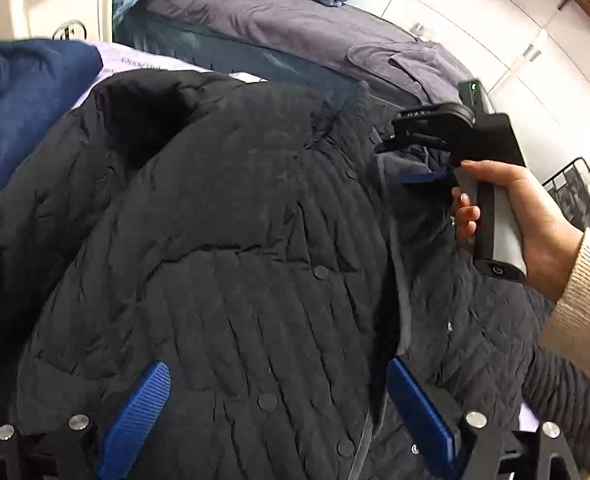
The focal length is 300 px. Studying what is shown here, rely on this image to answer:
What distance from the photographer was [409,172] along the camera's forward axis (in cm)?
31.7

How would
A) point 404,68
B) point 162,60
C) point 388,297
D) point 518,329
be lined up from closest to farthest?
point 388,297 → point 518,329 → point 162,60 → point 404,68

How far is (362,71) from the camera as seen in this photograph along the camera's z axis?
67.2cm

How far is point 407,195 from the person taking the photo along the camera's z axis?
11.86 inches

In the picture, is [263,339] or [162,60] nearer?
[263,339]

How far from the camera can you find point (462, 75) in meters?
0.696

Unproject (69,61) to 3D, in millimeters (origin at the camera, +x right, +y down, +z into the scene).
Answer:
(-273, -237, 243)

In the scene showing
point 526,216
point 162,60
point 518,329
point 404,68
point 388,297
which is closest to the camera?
point 526,216

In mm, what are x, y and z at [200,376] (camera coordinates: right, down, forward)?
(-63, 89, 176)

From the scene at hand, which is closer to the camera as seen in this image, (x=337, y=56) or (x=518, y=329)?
(x=518, y=329)

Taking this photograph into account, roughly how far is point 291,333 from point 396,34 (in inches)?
43.12

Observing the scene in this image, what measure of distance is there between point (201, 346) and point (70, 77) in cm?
35.8

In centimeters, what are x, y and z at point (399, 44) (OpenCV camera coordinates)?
(31.6, -59.4, 71.8)

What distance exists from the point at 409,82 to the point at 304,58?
0.285 m

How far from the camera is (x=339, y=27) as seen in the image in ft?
2.363

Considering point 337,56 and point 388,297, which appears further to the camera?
point 337,56

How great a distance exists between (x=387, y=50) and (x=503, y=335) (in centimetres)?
72.7

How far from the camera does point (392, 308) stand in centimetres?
24.5

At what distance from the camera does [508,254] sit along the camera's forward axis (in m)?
0.174

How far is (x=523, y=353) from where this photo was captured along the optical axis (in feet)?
0.968

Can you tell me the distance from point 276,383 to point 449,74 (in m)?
0.871

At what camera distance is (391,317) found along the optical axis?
0.241 m
